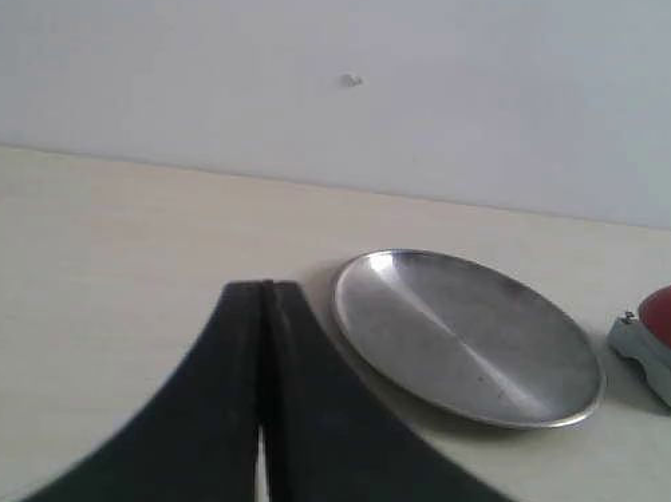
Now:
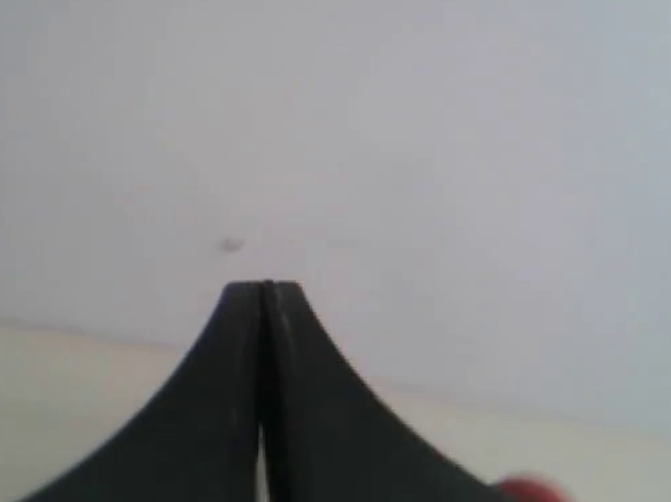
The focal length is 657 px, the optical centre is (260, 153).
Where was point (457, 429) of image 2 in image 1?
[580, 265]
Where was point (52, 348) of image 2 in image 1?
[170, 194]
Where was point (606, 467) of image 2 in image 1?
out of view
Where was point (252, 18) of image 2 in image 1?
out of view
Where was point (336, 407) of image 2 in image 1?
on the gripper
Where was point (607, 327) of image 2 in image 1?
out of view
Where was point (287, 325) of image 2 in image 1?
on the gripper
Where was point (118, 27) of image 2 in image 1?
out of view
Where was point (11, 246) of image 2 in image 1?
[121, 99]
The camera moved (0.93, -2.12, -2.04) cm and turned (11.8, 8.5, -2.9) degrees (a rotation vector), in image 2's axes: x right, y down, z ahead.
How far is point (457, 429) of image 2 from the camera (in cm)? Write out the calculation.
Match in image 1: (580, 265)
Lens distortion: small
Without the rotation = (580, 265) rotated by (-11.8, -8.5, 2.9) degrees = (472, 414)
Shift in x = 472 - 457 = 15 px
Pixels from centre = 472 - 260 = 212 px
Depth = (focal length * move right - pixels from centre * move ahead) / shift = (657 * 0.93 - 212 * (-2.04)) / 15 = (611.01 - (-432.48)) / 15 = 1043.49 / 15 = 69.6 cm
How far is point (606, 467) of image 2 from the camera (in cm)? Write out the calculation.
Match in image 1: out of view, so can't triangulate
Estimated depth: about 69.3 cm
